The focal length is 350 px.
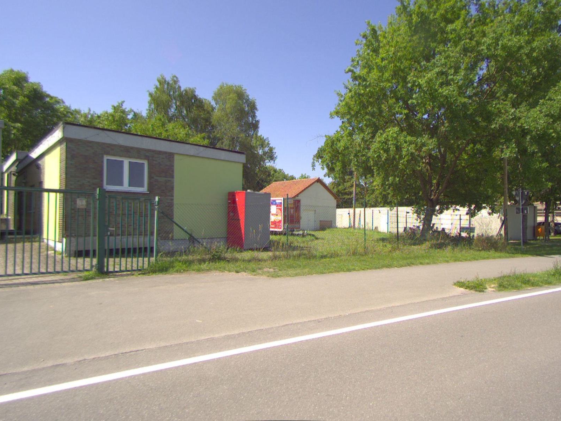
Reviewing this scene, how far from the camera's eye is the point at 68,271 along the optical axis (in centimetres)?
835

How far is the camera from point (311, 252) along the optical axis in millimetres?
11016

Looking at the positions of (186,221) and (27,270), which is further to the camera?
(186,221)

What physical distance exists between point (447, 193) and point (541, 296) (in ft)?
46.4

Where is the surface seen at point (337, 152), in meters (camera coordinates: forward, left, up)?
(19.86, -3.25, 3.24)

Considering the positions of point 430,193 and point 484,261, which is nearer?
point 484,261

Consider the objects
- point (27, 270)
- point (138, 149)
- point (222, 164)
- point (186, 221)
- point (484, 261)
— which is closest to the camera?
point (27, 270)

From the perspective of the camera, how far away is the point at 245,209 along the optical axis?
44.3ft

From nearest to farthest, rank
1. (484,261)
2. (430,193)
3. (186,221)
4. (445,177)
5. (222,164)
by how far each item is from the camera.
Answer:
(484,261), (186,221), (222,164), (445,177), (430,193)

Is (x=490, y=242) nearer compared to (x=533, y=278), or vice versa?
(x=533, y=278)

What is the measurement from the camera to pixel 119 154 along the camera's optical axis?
11793 mm

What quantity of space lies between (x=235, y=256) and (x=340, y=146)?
30.4ft

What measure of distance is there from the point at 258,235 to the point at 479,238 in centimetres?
1016

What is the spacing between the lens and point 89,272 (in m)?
7.95

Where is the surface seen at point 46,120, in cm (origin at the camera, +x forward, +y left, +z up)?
(3501, 2337, 860)

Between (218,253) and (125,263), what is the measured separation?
2.42 m

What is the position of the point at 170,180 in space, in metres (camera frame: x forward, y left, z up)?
(12.85, 4.07, 1.08)

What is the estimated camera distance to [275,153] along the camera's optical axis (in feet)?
232

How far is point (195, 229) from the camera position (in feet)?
44.5

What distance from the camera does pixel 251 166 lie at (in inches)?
1761

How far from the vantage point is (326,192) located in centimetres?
3660

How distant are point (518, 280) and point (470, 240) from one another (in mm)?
8384

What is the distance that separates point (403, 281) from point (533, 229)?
3084 cm
